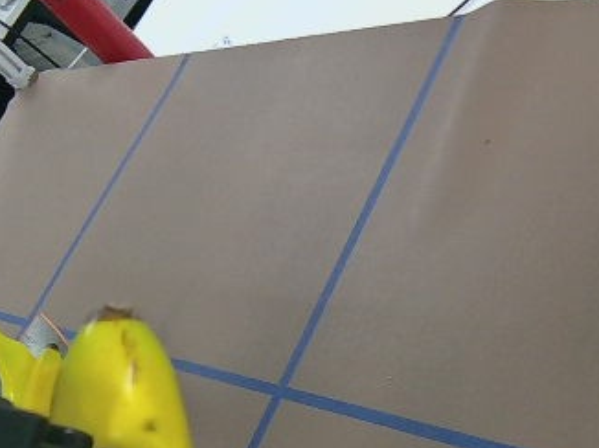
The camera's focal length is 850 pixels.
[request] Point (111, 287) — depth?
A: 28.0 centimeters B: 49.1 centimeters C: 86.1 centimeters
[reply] C
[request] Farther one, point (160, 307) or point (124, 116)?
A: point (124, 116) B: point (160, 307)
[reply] A
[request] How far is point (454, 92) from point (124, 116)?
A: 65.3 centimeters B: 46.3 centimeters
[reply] B
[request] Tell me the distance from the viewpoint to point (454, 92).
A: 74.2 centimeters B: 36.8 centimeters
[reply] A
